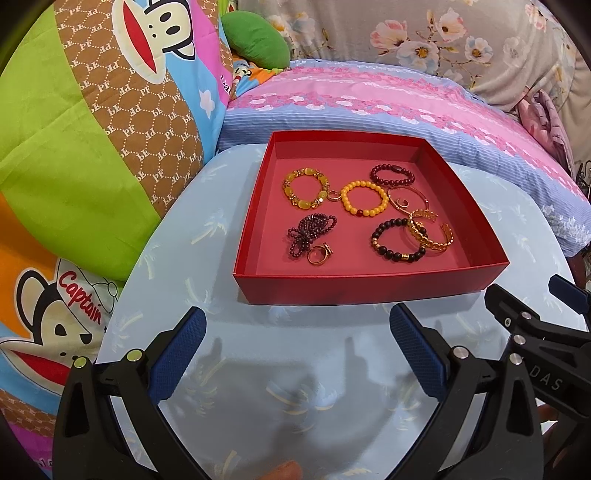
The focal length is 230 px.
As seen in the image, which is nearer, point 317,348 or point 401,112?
point 317,348

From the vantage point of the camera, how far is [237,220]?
257mm

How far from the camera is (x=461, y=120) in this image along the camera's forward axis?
0.420 m

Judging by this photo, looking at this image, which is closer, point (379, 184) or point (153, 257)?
point (153, 257)

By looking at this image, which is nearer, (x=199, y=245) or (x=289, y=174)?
(x=199, y=245)

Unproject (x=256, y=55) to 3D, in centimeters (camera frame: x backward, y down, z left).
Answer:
(-59.9, -65.4, 13.8)

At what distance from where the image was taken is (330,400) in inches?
5.38

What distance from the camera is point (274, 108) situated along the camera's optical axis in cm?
40.6

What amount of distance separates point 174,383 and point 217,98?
1.562 ft

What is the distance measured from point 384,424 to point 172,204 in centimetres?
35.9

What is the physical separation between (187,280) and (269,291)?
9.8 cm

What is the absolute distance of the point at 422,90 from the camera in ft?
2.009

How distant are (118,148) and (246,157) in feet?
0.674

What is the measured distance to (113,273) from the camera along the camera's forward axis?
0.210 meters

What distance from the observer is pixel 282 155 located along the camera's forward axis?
13.08 inches

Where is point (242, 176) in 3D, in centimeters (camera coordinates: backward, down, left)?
(-31.4, -9.2, 7.6)

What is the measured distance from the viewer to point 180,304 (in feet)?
0.623
